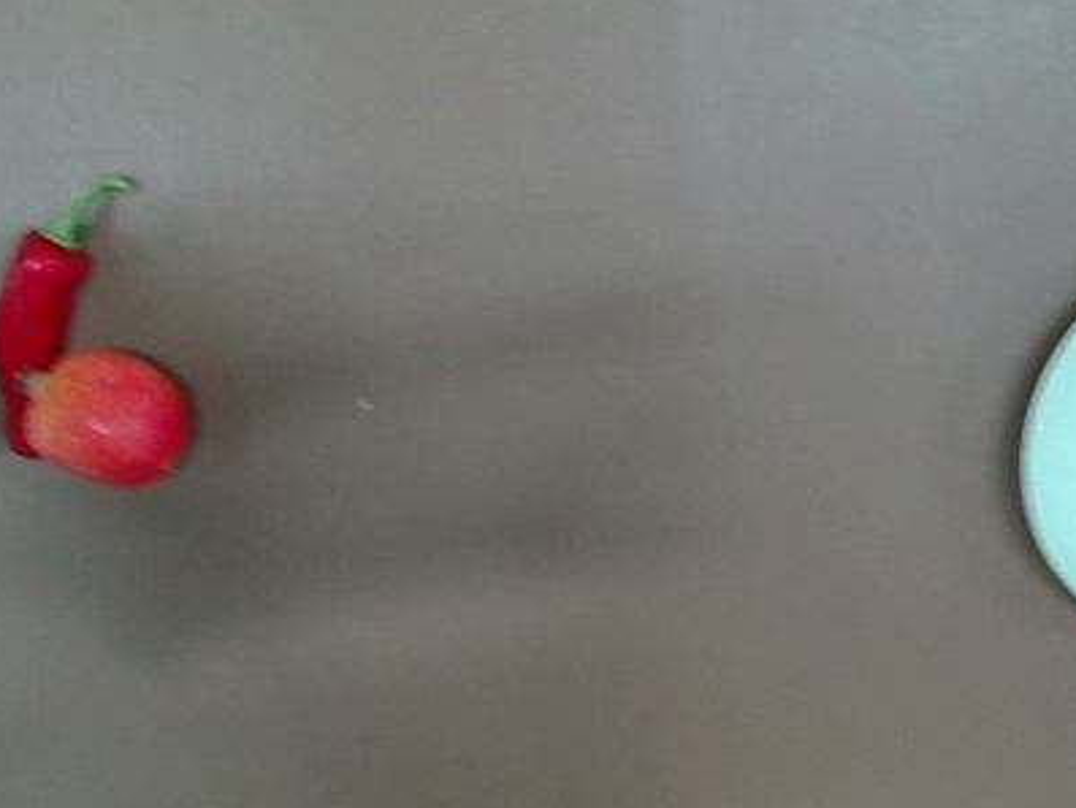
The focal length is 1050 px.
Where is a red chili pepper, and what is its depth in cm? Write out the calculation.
Location: (47, 272)
Edges: (3, 411), (87, 185)
Apparent span = √((87 − 3)² + (411 − 185)²) = 241 px
Physical span ≈ 13.6 cm
Depth = focal length × physical span / apparent span = 1050 × 13.6 / 241 = 59.3 cm
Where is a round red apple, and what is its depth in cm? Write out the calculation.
Location: (107, 416)
Edges: (105, 480), (113, 350)
Apparent span = √((113 − 105)² + (480 − 350)²) = 130 px
Physical span ≈ 7.0 cm
Depth = focal length × physical span / apparent span = 1050 × 7.0 / 130 = 56.5 cm
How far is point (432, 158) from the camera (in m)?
0.547
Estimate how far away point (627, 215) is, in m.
0.546
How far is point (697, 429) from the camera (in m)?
0.580
